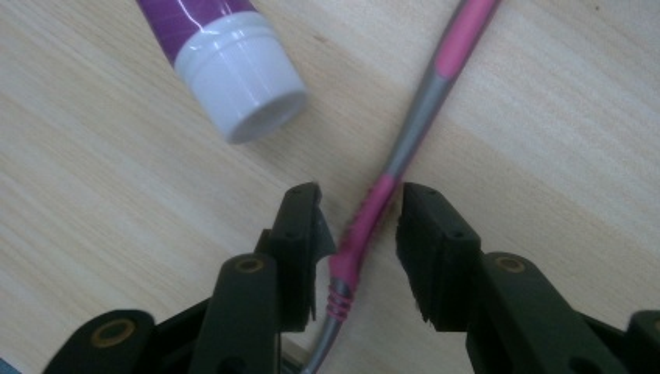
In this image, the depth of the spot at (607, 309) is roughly 10.8 centimeters.
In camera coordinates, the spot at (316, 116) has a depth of 11.3 centimeters.
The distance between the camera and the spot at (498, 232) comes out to 11.0 centimeters.
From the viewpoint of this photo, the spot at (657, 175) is 10.1 centimeters away.
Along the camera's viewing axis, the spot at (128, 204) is 12.8 centimeters out.
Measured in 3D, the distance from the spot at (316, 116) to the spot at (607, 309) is 11.3 centimeters.
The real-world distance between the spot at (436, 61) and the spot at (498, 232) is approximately 5.8 centimeters.
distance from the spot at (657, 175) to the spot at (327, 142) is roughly 10.0 centimeters
